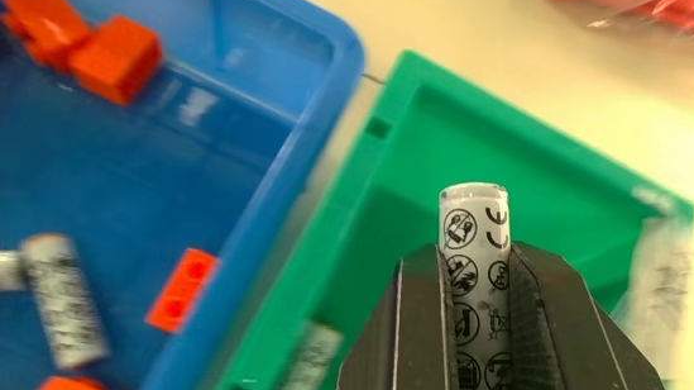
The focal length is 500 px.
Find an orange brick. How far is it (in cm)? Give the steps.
Position in the image: (121, 57)
Edge pixels: (90, 89), (149, 30)
Size in the image = sqrt((149 - 90)^2 + (89 - 30)^2) = 83 px
Physical size ≈ 3.6 cm
Depth = focal length * physical size / size in the image = 500 * 3.6 / 83 = 21.7 cm
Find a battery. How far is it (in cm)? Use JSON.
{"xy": [71, 323], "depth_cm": 17.6}
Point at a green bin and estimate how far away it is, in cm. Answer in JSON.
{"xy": [590, 190], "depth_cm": 17.9}
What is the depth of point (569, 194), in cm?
18.2
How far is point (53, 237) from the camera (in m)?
0.19
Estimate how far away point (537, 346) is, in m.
0.07
